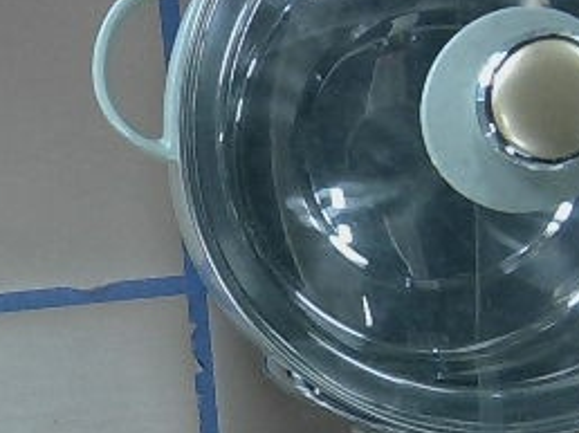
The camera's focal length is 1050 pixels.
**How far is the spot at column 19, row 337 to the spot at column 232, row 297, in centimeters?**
17.3 cm

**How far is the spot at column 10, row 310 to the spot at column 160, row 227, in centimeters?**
8.8 cm

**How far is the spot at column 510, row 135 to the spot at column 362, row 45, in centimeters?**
11.8 cm

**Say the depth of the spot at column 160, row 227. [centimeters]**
53.1 cm

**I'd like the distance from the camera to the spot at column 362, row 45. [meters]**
0.448 m

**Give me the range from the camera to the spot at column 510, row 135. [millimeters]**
347 mm

